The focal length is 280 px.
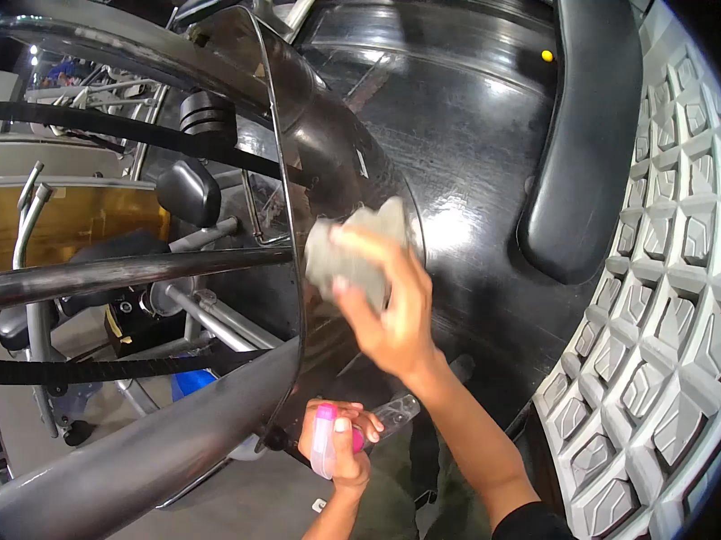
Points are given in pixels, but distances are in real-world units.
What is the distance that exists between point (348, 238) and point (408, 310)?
0.071 metres

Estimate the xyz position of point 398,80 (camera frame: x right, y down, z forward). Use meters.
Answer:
(0.175, -0.788, 0.946)

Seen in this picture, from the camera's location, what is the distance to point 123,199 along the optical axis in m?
1.413

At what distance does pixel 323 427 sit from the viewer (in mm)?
218

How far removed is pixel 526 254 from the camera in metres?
0.545

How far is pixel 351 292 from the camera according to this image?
7.62 inches

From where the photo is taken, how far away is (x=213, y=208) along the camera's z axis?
2.862 feet

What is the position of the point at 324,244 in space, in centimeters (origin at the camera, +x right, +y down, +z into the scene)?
(-2.3, -1.6, 17.3)

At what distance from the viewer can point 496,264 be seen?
0.914m

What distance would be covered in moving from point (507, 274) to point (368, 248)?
0.894m

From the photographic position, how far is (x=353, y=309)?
0.197 m

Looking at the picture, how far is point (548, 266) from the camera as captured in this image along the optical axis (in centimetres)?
51.0

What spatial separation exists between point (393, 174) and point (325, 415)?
937 millimetres

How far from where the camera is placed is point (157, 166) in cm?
150.2

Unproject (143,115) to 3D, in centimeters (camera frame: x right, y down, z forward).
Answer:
(-166.2, -124.4, 140.4)
